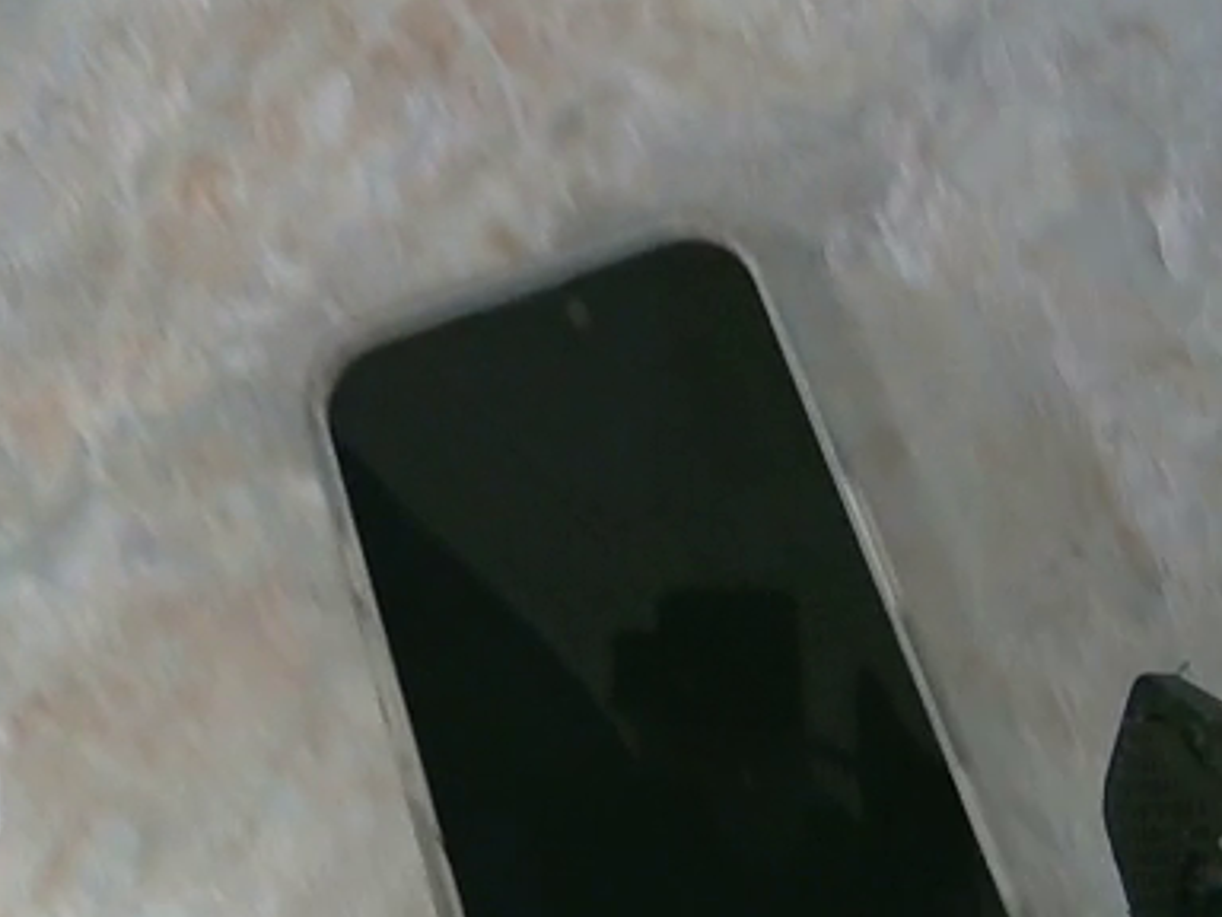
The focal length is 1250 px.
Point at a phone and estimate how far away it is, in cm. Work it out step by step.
Location: (711, 848)
Opposite edges: (431, 805), (892, 629)
Apparent span = √((892 − 431)² + (805 − 629)²) = 493 px
Physical span ≈ 6.9 cm
Distance from the camera = focal length × physical span ÷ apparent span = 1250 × 6.9 ÷ 493 = 17.5 cm
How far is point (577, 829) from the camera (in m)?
0.171
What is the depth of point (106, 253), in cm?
21.9
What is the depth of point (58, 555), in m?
0.203
